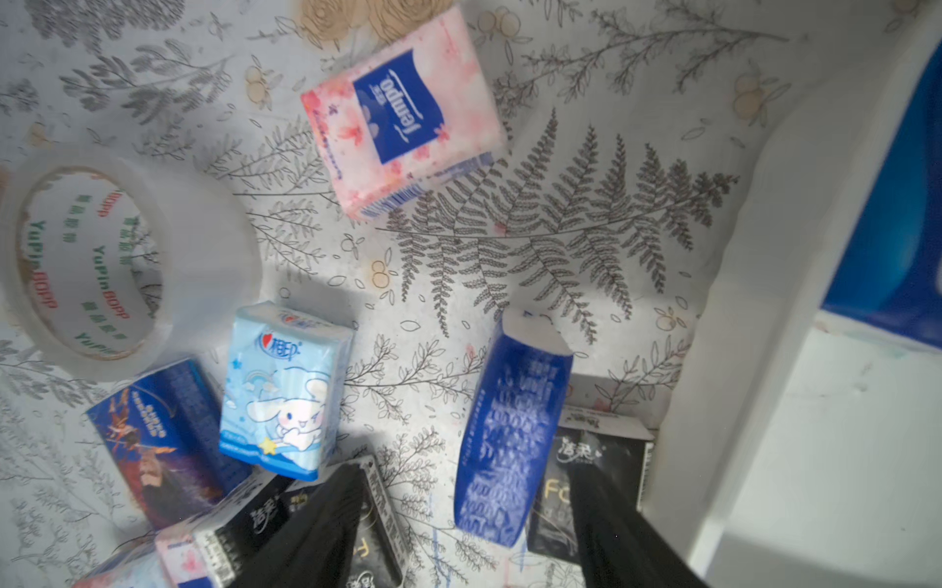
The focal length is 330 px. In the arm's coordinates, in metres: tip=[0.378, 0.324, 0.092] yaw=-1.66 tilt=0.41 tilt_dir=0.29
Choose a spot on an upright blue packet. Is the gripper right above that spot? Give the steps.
Upright blue packet: at (510, 433)
Spot straight below the gripper: (478, 439)
Offset right in the image: about 0.011 m
Offset up in the image: about 0.003 m
Image right, in the arm's axes = (cos(yaw), sin(yaw)) = (cos(-1.66), sin(-1.66)) = (-0.089, -0.996)
Image up, in the arm's axes = (-sin(yaw), cos(yaw)) = (0.996, -0.089)
Move = offset right * image right + offset up * image up = 0.011 * (-0.089, -0.996) + 0.003 * (0.996, -0.089) = (0.002, -0.011) m
New position = tip + move = (0.378, 0.324) + (0.002, -0.011) = (0.380, 0.313) m
Distance to move = sqrt(0.002^2 + (-0.011)^2) = 0.011 m
Lined up (within 0.02 m)? 0.011 < 0.02, so yes
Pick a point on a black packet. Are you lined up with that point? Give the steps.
Black packet: at (606, 453)
Spot straight below the gripper: (478, 439)
Offset right in the image: about 0.051 m
Offset up in the image: about -0.017 m
Image right, in the arm's axes = (cos(yaw), sin(yaw)) = (cos(-1.66), sin(-1.66)) = (-0.089, -0.996)
Image up, in the arm's axes = (-sin(yaw), cos(yaw)) = (0.996, -0.089)
Move = offset right * image right + offset up * image up = 0.051 * (-0.089, -0.996) + (-0.017) * (0.996, -0.089) = (-0.021, -0.049) m
New position = tip + move = (0.378, 0.324) + (-0.021, -0.049) = (0.357, 0.275) m
Distance to move = sqrt((-0.021)^2 + (-0.049)^2) = 0.053 m
Lined up (within 0.02 m)? 0.053 >= 0.02, so no
